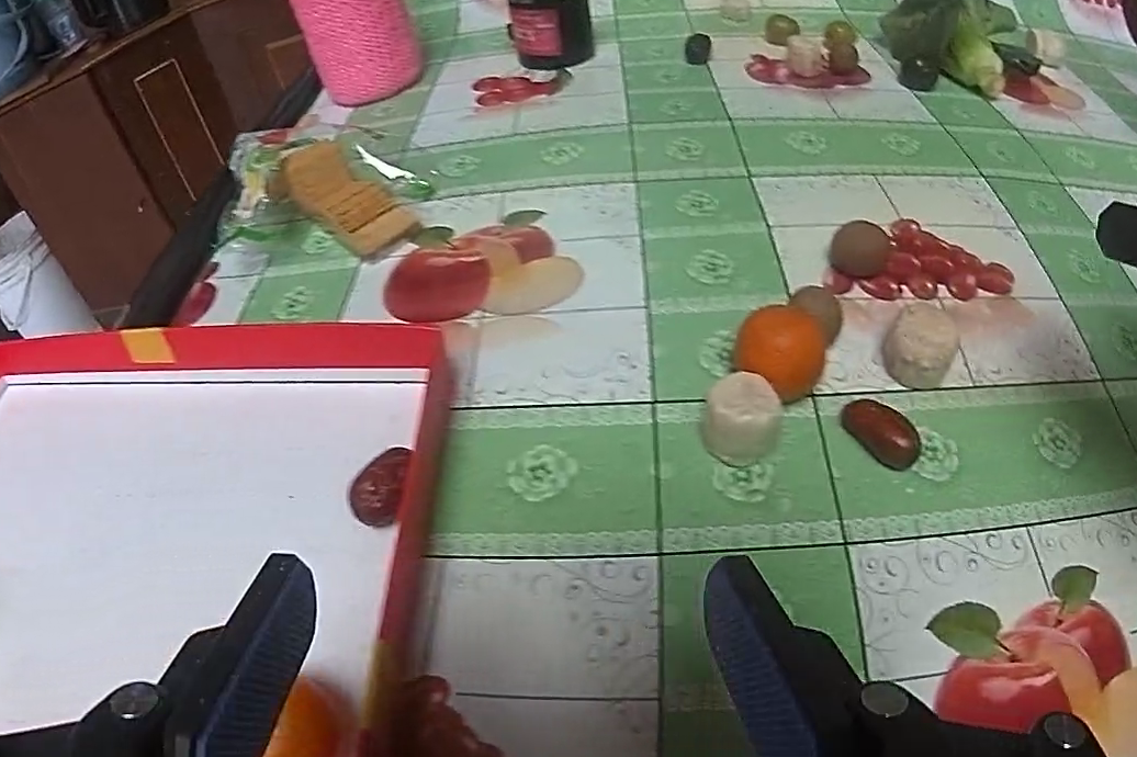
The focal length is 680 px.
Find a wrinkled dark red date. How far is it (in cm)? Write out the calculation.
Location: (373, 497)
Edge pixels: (367, 524), (386, 450)
Size in the image = √((386 - 367)² + (524 - 450)²) = 76 px
True size ≈ 2.5 cm
Distance = focal length · true size / size in the image = 680 · 2.5 / 76 = 22.4 cm
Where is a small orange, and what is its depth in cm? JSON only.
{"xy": [781, 343], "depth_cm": 20.6}
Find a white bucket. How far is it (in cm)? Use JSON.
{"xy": [13, 264], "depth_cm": 142.6}
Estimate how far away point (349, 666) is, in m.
0.18
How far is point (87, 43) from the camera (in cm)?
111.5
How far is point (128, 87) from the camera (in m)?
1.15
